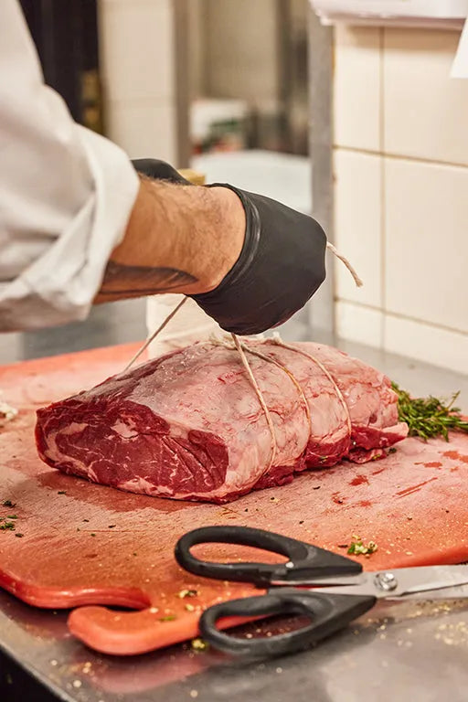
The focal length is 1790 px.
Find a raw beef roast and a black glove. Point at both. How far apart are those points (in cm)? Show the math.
Raw beef roast: at (222, 420), depth ≈ 134.1 cm
Black glove: at (265, 264), depth ≈ 126.0 cm
Difference across the image ≈ 11.7 cm
Depth difference = 134.1 − 126.0 = 8.1 cm
Total distance = √(difference across the image² + depth difference²) = √(11.7² + 8.1²) = 14.2 cm
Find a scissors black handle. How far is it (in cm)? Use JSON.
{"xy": [262, 572], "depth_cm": 116.6}
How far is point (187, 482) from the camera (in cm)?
133.6
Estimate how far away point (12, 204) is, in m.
1.10
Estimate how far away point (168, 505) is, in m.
1.34
